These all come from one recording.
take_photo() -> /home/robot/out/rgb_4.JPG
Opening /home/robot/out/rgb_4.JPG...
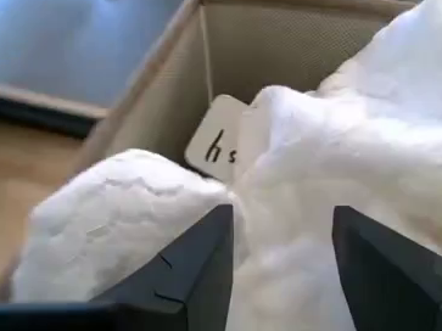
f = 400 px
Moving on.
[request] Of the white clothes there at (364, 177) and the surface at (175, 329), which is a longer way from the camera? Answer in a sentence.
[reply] The white clothes there at (364, 177) is further away.
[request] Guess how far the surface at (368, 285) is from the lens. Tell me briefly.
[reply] 0.080m or so.
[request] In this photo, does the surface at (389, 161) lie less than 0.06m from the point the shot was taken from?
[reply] no
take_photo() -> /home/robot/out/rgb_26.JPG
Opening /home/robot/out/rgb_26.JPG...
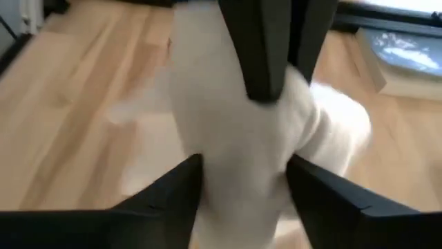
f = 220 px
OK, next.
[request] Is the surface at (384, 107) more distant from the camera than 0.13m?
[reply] yes
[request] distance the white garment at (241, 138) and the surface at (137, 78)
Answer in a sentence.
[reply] That's roughly 0.229m.
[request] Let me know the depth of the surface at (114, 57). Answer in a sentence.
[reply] The camera is 0.293m from the surface at (114, 57).
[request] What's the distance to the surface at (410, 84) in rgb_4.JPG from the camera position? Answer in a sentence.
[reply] Its depth is about 0.154m.
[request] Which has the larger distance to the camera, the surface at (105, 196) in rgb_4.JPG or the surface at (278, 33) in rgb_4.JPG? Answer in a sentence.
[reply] The surface at (278, 33) in rgb_4.JPG is the farther one.
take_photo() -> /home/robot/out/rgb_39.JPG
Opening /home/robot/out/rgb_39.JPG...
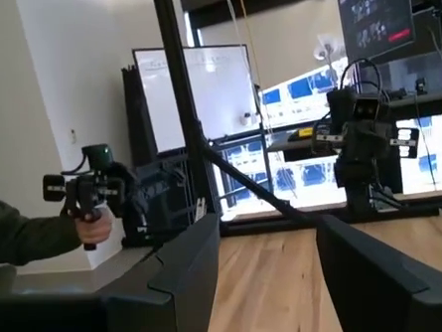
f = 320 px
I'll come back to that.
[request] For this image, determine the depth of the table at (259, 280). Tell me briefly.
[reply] Close to 0.541m.
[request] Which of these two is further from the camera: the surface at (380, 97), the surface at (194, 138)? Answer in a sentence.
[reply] The farther one is the surface at (194, 138).
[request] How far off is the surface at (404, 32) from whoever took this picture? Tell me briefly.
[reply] Approximately 1.091m.
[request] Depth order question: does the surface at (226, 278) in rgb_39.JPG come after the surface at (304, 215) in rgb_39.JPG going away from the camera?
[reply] no
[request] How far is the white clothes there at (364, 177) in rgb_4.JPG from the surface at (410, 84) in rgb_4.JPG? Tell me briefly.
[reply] approx 0.053m
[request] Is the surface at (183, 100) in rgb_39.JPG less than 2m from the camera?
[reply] yes
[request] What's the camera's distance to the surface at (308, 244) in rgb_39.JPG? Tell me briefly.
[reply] Around 0.643m.
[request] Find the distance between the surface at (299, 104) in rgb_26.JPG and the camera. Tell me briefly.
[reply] 0.086m or so.
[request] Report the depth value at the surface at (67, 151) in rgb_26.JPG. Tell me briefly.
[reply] Maybe 0.225m.
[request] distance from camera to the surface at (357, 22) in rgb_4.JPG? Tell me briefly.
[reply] 0.191m from the camera.
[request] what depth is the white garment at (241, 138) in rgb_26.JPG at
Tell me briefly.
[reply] About 0.091m.
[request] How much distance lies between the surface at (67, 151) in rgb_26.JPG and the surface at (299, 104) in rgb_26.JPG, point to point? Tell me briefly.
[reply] Somewhere around 0.236m.
